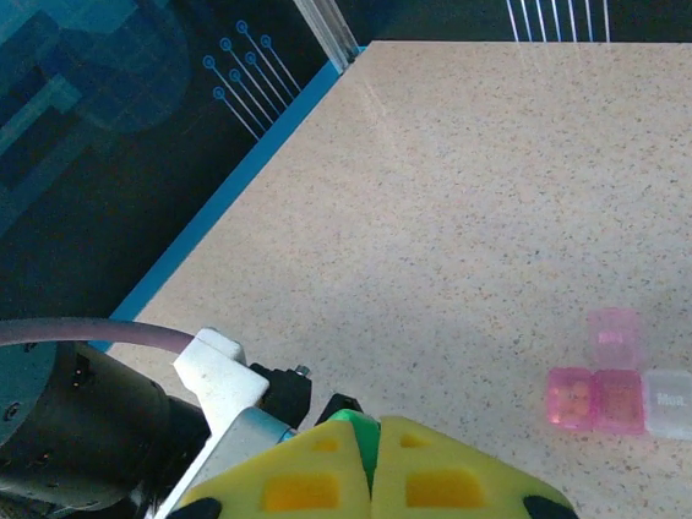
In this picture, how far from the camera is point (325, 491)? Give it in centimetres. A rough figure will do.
~7 centimetres
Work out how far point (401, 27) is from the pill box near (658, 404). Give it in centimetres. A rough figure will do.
~61 centimetres
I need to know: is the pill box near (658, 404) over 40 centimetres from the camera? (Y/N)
N
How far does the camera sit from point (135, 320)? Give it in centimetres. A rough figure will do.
~64 centimetres
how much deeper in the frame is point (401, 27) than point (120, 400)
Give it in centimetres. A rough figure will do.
~51 centimetres
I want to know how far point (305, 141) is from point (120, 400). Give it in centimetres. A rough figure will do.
~55 centimetres
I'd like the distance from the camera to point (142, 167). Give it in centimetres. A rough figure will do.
~67 centimetres
